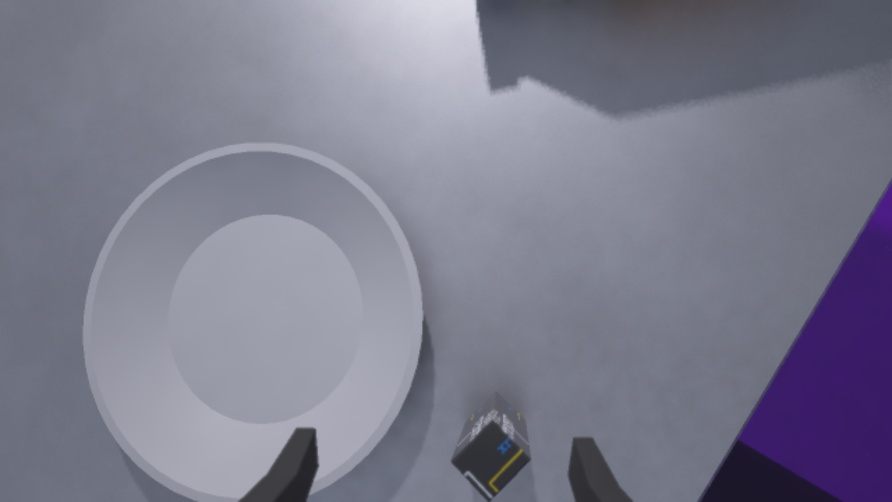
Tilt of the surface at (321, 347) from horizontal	0°
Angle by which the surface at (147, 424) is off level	30°
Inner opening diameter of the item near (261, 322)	15.0 centimetres
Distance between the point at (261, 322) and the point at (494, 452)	12.7 centimetres
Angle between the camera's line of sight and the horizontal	80°
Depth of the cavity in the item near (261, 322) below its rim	1.5 centimetres
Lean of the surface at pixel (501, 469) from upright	90°
